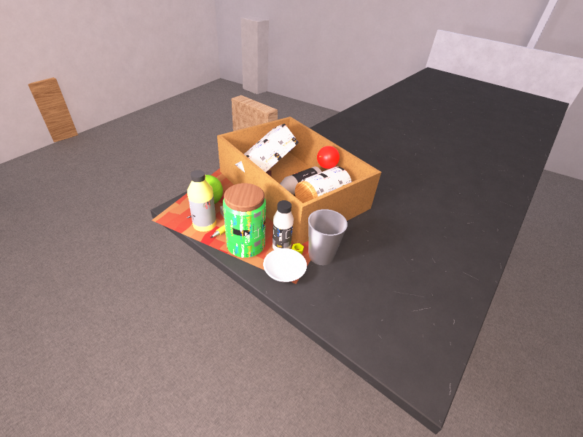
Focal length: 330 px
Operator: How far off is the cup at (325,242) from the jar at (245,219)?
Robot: 172 mm
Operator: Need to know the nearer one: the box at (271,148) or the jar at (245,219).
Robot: The jar
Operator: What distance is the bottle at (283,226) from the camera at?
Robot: 701 mm
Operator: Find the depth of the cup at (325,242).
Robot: 675 mm
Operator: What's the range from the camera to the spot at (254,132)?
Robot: 977 mm
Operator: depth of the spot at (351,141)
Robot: 1201 mm
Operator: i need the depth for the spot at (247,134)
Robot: 965 mm
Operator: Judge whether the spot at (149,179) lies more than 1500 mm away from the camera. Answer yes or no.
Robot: Yes
